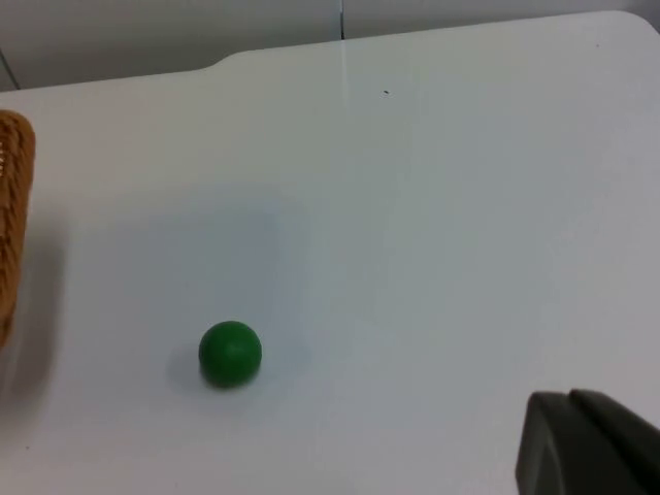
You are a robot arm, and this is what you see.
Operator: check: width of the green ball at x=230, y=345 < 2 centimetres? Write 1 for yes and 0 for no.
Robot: 0
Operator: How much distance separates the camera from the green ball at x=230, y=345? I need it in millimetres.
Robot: approximately 425 millimetres
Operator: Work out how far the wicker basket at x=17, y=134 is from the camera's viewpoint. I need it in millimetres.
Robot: approximately 438 millimetres
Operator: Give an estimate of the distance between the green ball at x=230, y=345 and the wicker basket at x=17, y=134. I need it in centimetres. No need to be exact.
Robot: approximately 21 centimetres
